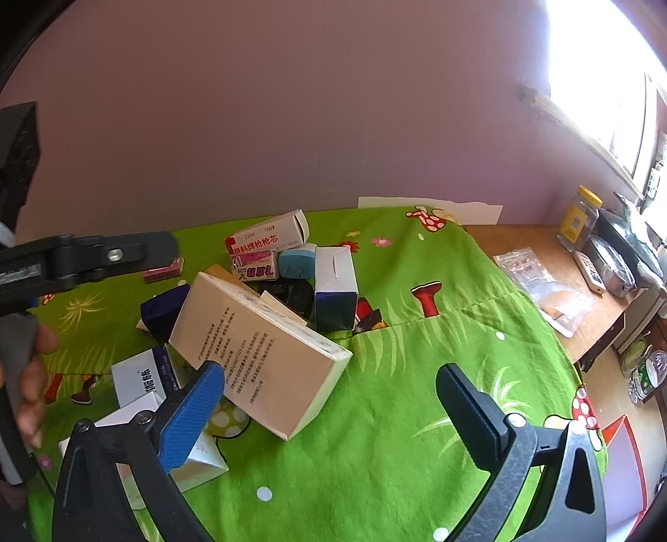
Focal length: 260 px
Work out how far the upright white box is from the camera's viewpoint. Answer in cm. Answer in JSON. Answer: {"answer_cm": 17.4}
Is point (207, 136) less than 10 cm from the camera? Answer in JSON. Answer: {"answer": false}
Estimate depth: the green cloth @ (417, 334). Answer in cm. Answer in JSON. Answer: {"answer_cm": 20.1}
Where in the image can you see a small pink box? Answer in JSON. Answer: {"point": [254, 267]}
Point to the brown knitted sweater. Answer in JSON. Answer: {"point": null}
